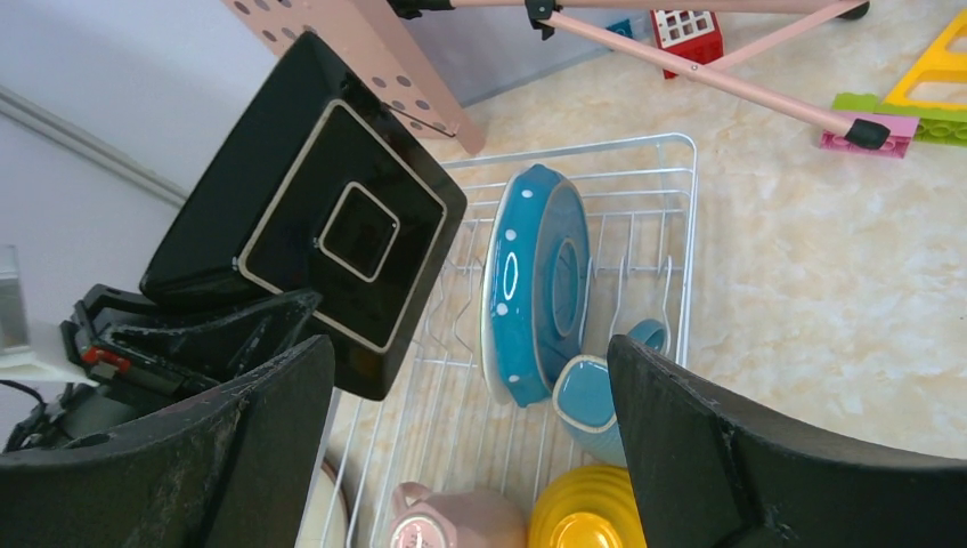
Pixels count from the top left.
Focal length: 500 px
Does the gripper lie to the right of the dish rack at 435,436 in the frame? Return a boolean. True
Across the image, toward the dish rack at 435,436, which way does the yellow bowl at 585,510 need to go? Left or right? left
